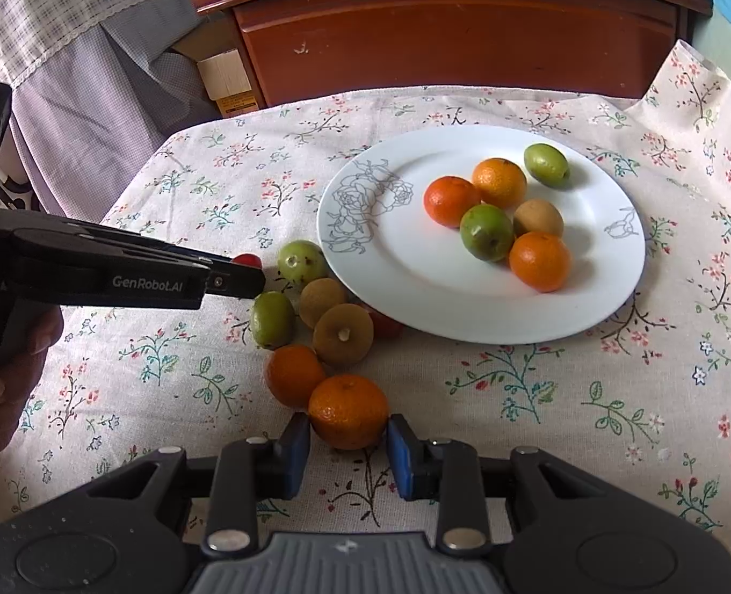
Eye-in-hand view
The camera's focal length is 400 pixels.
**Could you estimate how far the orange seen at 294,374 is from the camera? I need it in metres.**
0.171 m

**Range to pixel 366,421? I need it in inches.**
5.3 in

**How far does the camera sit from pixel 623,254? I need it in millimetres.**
195 mm

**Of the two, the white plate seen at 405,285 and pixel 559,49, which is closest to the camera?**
the white plate seen at 405,285

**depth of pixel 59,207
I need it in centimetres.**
56.9 cm

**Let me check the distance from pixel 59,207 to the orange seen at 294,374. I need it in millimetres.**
697 mm

